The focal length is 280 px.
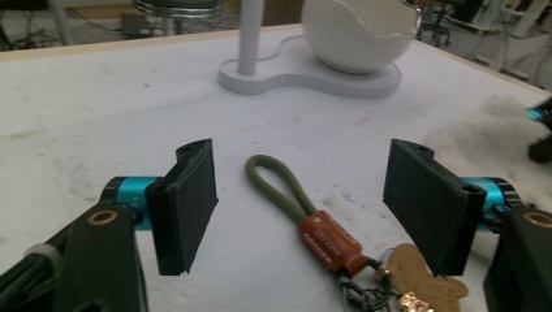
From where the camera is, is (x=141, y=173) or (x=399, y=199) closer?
(x=399, y=199)

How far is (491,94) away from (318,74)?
281mm

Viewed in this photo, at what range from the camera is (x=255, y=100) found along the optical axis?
0.284 metres

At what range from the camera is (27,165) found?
0.585 feet

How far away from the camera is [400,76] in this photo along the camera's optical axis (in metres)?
0.372

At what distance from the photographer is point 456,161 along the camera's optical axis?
260 mm

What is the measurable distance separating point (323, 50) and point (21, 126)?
0.944 feet

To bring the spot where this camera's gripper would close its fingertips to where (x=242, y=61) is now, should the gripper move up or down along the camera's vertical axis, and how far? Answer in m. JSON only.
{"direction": "up", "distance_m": 0.105}

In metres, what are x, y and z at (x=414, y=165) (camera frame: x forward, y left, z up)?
(0.090, -0.044, -0.003)

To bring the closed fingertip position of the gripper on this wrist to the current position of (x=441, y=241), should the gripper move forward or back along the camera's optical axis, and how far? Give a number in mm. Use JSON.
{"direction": "back", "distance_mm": 37}

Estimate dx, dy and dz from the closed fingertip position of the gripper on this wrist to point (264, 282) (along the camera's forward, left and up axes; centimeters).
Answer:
(3.2, 1.5, -5.8)

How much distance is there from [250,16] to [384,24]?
191mm

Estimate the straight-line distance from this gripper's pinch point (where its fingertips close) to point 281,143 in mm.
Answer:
125

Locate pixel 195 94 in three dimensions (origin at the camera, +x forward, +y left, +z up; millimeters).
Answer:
(276, 78, 61)

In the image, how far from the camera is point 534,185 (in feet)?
0.825

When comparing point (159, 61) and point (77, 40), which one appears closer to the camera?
point (159, 61)

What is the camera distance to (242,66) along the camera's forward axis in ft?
0.963

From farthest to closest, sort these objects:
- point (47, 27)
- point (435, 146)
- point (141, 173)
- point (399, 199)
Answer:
point (47, 27) > point (435, 146) > point (141, 173) > point (399, 199)

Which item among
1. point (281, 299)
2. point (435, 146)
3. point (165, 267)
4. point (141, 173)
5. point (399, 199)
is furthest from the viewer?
point (435, 146)

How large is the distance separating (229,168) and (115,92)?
0.141 meters

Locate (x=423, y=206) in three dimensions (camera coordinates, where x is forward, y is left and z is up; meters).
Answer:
(0.085, -0.045, -0.015)

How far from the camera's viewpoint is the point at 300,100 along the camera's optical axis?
299 millimetres

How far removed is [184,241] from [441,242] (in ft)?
0.231

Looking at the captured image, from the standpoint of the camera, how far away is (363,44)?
29.7 centimetres

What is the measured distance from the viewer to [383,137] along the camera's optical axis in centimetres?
27.2

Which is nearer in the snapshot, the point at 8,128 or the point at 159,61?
the point at 8,128

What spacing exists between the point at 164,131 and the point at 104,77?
109 millimetres
